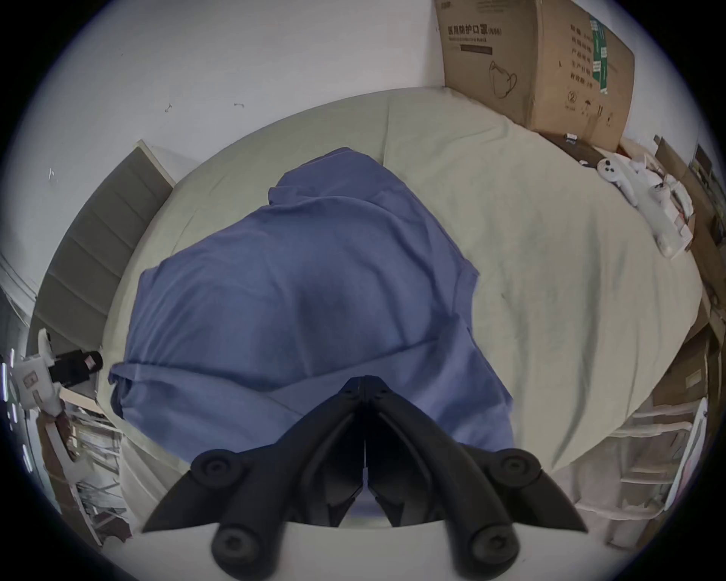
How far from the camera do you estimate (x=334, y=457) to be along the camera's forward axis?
6.1 centimetres

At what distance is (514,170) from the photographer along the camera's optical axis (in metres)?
0.261

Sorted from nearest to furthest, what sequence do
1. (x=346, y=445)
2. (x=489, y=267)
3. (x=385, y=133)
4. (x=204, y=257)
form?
(x=346, y=445) → (x=489, y=267) → (x=204, y=257) → (x=385, y=133)

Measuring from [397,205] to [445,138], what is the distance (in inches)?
9.97

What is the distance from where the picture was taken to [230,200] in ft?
1.287

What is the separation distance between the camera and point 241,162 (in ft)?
1.694

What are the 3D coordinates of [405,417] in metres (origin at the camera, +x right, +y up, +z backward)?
(0.015, -0.046, -0.068)

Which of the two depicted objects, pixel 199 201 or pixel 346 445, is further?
pixel 199 201

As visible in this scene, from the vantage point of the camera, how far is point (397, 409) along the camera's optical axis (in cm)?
7.3

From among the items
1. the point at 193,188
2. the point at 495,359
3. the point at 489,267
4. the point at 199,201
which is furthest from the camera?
the point at 193,188

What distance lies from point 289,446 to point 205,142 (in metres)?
1.271

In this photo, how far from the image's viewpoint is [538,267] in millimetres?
183

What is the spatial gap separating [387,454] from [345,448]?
0.71 inches

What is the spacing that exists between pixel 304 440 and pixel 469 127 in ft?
1.871

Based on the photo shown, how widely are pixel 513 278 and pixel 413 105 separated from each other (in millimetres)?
617

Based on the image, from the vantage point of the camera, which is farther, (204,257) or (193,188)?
(193,188)

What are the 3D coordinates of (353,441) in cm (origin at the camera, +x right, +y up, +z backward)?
(-0.4, -6.2, -7.5)

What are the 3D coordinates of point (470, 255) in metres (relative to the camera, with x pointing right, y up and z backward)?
(0.114, 0.038, -0.207)

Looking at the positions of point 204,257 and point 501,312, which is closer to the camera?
point 501,312

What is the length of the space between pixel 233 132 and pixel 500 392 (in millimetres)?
1244

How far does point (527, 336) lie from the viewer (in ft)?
0.513

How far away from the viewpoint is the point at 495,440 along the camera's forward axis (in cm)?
11.8

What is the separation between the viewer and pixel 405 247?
8.31 inches
